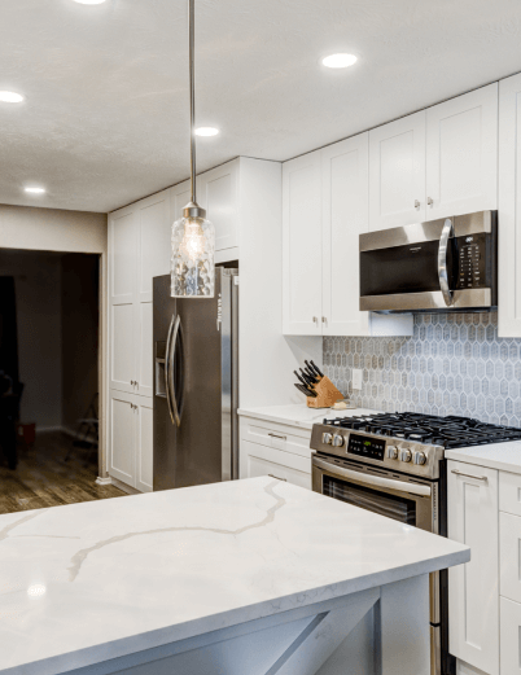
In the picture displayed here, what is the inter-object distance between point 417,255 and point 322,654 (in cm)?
197

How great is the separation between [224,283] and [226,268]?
0.17m

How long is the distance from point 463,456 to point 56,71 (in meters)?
2.18

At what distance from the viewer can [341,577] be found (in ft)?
4.23

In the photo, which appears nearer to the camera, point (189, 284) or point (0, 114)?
point (189, 284)

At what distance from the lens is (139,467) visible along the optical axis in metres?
5.17

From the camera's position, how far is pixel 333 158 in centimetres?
359

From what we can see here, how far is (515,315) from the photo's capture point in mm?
2571

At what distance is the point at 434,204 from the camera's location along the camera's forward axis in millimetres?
2941

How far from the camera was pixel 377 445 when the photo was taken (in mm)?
2791

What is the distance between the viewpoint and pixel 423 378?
345 centimetres

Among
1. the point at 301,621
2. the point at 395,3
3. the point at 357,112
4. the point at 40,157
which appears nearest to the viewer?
the point at 301,621

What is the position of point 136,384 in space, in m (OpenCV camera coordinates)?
(-0.98, 0.37, 5.19)

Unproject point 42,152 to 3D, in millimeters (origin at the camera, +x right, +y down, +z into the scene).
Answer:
(-1258, -1069, 3780)

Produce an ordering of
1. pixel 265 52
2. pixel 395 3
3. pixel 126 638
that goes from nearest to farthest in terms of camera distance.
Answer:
pixel 126 638
pixel 395 3
pixel 265 52

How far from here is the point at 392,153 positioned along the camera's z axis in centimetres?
318

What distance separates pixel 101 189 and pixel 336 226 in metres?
2.05

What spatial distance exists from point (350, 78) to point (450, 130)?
0.54m

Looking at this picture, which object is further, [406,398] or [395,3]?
[406,398]

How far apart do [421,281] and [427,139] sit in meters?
0.66

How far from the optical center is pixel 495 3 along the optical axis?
200 centimetres

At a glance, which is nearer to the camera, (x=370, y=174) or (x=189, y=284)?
(x=189, y=284)

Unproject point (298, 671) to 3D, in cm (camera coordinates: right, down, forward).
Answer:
(8, 69, 137)
